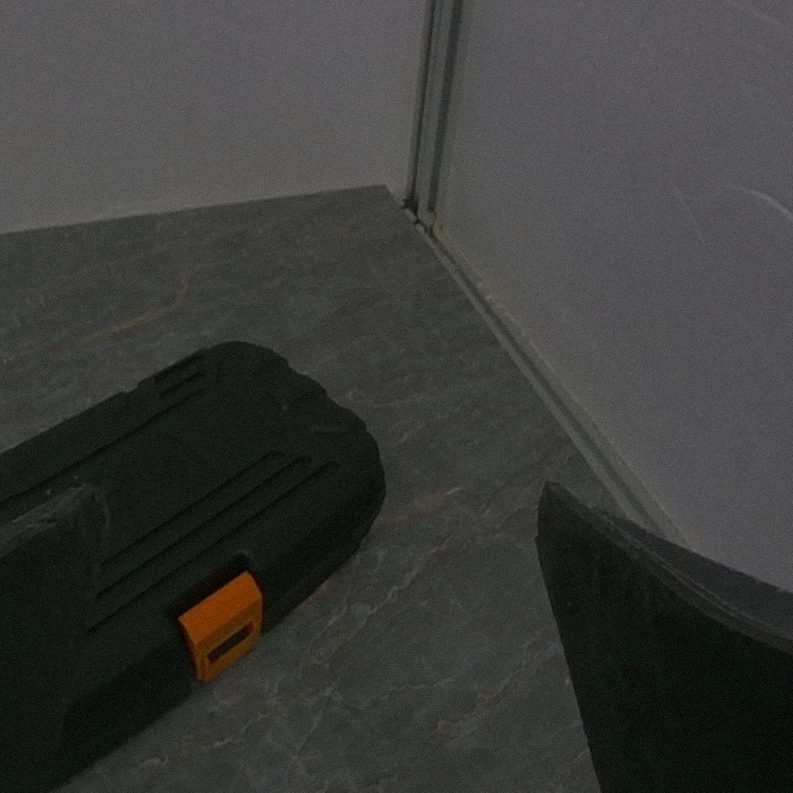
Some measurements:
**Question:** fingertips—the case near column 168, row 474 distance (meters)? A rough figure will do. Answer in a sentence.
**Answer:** The separation between the fingertips and the case near column 168, row 474 measures 0.22 m.

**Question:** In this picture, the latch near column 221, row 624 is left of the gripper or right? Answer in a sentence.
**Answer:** From the hand's current position, the latch near column 221, row 624 is to the left.

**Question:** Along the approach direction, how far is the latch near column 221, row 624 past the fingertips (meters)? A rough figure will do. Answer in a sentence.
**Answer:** The approach-axis offset between the TCP and the latch near column 221, row 624 is 0.05 m.

